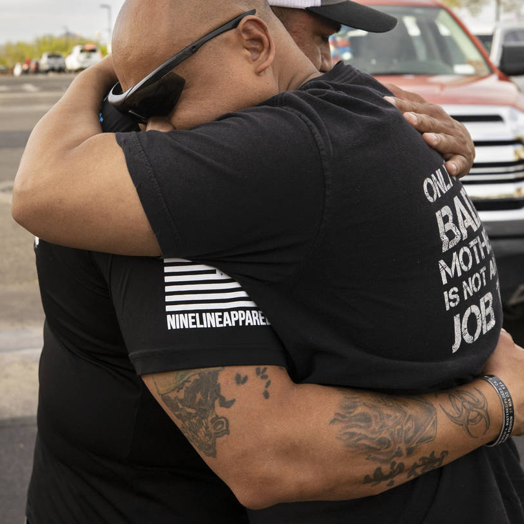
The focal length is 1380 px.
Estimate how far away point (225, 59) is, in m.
1.200
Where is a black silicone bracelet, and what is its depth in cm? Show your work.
Pixel: (505, 409)
Endpoints: (496, 376), (505, 441)
Span in the image = sqrt((505 - 496)^2 + (441 - 376)^2) = 66 px
True span ≈ 6.2 cm
Distance from the camera = focal length * true span / span in the image = 1380 * 6.2 / 66 = 129.6 cm
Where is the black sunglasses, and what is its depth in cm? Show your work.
Pixel: (162, 81)
Endpoints: (125, 113), (252, 9)
Span in the image = sqrt((252 - 125)^2 + (113 - 9)^2) = 164 px
True span ≈ 14.4 cm
Distance from the camera = focal length * true span / span in the image = 1380 * 14.4 / 164 = 121.2 cm
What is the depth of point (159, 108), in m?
1.225
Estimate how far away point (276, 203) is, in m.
1.142
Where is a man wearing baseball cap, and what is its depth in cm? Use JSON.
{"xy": [320, 5], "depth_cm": 140.9}
